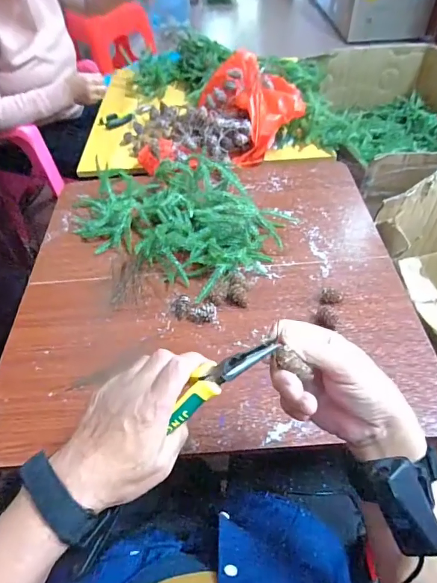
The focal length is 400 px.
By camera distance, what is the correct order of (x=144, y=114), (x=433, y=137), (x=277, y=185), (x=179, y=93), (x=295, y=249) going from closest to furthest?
1. (x=295, y=249)
2. (x=277, y=185)
3. (x=144, y=114)
4. (x=179, y=93)
5. (x=433, y=137)

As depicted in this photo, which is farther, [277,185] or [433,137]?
[433,137]

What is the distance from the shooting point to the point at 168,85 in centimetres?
116.4

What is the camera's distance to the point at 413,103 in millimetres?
1365

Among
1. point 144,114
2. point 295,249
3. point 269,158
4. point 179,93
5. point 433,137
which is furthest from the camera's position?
point 433,137

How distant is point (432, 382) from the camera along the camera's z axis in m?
0.502

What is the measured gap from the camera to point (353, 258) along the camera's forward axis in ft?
2.114

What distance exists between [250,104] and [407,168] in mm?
378

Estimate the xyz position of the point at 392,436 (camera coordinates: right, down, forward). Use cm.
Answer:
(13.8, 11.5, 32.2)

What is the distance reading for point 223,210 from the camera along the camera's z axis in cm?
64.3

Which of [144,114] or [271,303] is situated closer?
[271,303]

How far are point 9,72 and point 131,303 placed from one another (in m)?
0.828

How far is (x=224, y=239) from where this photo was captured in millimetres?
645

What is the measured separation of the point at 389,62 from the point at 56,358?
136.5 cm

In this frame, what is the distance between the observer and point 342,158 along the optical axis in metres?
0.941

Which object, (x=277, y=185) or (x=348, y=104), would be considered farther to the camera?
(x=348, y=104)

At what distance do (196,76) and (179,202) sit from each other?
62.8 centimetres

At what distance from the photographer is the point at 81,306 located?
0.604 metres

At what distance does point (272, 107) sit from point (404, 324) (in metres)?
0.537

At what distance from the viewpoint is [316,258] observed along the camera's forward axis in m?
0.649

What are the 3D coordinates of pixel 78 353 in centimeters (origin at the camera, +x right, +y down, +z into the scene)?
(-19.2, 8.5, 55.5)

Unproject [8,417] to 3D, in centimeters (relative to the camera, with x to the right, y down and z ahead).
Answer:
(-25.8, 15.4, 49.6)

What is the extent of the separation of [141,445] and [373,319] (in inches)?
14.97
